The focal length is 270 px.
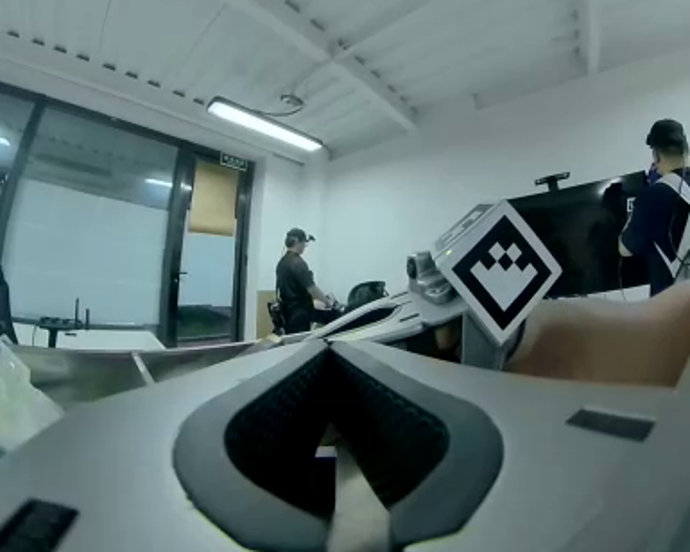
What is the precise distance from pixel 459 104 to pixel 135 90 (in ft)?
10.751

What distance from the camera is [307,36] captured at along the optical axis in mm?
1363

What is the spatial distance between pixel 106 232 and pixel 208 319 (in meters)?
1.413

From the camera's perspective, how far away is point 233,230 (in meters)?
2.994

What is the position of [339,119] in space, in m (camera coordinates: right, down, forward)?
(-0.051, -1.754, 2.689)

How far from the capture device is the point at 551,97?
1.791 metres

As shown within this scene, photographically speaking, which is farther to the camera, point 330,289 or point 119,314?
point 330,289

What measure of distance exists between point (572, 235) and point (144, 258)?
3.716 meters

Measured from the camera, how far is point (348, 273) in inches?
125.58

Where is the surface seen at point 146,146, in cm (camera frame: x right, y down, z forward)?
(-212.8, -127.2, 221.5)

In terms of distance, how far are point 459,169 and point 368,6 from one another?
1.687 metres

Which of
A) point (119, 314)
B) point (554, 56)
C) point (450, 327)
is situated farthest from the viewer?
point (119, 314)

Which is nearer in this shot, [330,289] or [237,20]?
[237,20]

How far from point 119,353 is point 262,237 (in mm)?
2790

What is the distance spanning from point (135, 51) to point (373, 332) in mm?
2778

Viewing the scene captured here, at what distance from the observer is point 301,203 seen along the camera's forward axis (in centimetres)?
334.5

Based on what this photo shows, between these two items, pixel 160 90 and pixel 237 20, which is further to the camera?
pixel 160 90

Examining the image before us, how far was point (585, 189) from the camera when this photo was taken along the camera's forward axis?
149.8 centimetres

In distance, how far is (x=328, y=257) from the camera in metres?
3.346

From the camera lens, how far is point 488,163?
2.221 metres

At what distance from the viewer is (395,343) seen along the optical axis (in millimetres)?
173

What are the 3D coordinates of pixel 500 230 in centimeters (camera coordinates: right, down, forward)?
(9.2, -2.3, 14.6)

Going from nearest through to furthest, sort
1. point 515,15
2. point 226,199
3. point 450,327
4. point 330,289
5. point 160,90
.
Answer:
1. point 450,327
2. point 515,15
3. point 160,90
4. point 226,199
5. point 330,289
